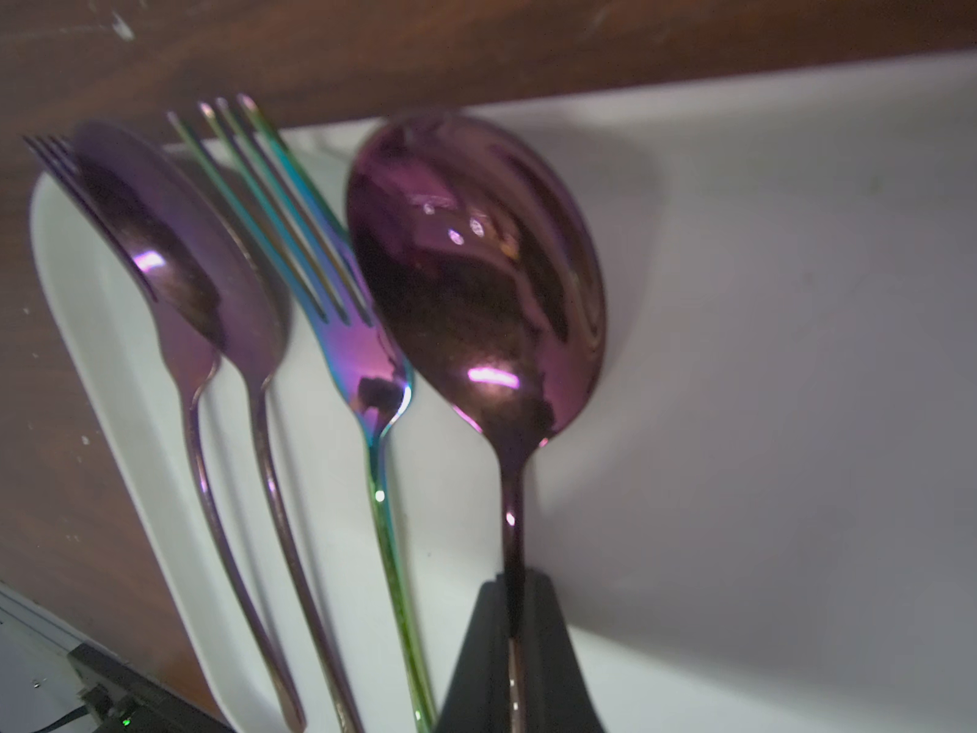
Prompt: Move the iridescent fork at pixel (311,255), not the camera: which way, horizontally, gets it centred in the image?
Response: right

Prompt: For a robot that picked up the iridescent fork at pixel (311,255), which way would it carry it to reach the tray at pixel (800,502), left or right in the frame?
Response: right

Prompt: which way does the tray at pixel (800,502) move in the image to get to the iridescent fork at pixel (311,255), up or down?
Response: up

